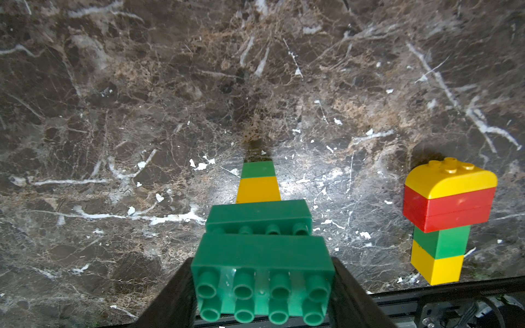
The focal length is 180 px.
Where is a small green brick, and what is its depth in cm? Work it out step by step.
Location: (254, 169)
Opposite edges: (241, 170), (274, 168)
Apparent size = sqrt((274 - 241)**2 + (170 - 168)**2) = 33 px
True size ~ 3.2 cm
Depth = focal length * true size / apparent size = 180 * 3.2 / 33 = 17.5 cm
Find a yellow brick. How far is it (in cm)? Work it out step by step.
Location: (257, 189)
Opposite edges: (238, 191), (278, 188)
Apparent size = sqrt((278 - 238)**2 + (191 - 188)**2) = 40 px
True size ~ 3.2 cm
Depth = focal length * true size / apparent size = 180 * 3.2 / 40 = 14.4 cm
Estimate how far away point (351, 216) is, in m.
0.22
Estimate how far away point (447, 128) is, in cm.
18.8
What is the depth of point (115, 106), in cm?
17.6
